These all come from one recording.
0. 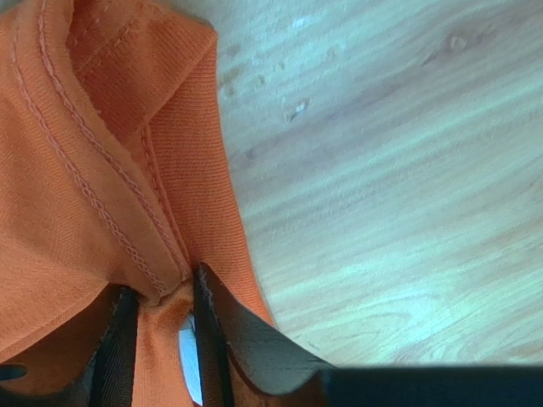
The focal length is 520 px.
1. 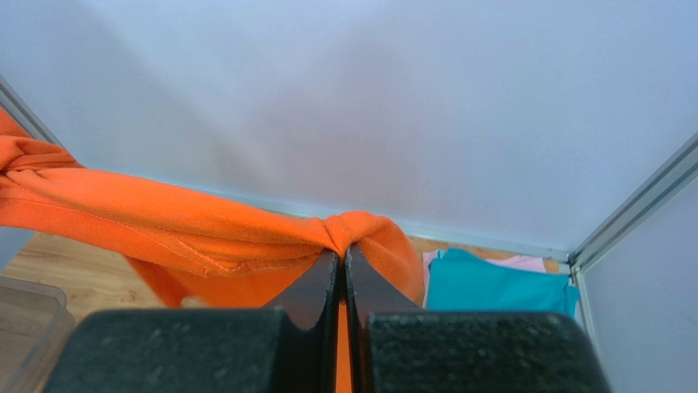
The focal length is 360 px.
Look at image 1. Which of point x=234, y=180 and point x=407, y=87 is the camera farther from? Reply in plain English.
Point x=234, y=180 is further away.
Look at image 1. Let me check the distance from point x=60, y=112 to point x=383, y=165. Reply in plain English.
Approximately 66.8 cm.
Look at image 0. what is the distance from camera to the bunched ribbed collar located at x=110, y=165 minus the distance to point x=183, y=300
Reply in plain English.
Around -2.9 cm, I think.
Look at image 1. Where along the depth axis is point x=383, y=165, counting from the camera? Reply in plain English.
Roughly 66.2 cm.
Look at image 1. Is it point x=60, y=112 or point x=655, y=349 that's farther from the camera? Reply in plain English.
point x=60, y=112
